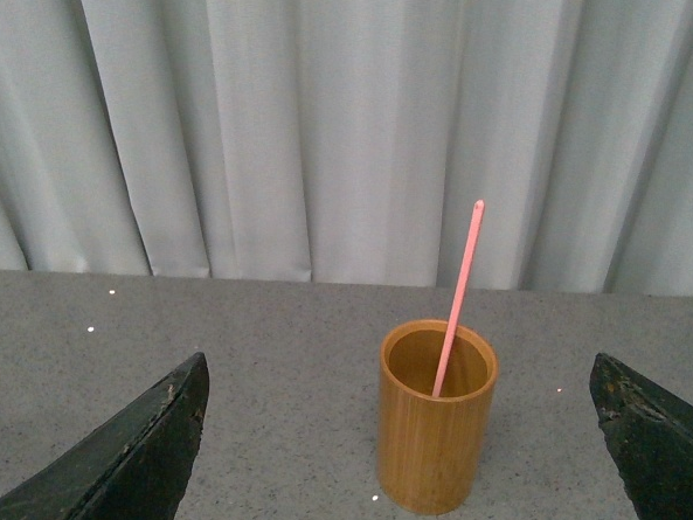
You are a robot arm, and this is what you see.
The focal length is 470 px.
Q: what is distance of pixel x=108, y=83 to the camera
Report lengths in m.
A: Approximately 0.499m.
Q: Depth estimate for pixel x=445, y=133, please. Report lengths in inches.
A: Roughly 21.3in from the viewpoint.
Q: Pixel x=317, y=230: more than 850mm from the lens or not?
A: No
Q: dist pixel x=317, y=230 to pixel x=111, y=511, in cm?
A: Around 56.3cm.
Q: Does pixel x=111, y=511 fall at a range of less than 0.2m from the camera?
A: Yes
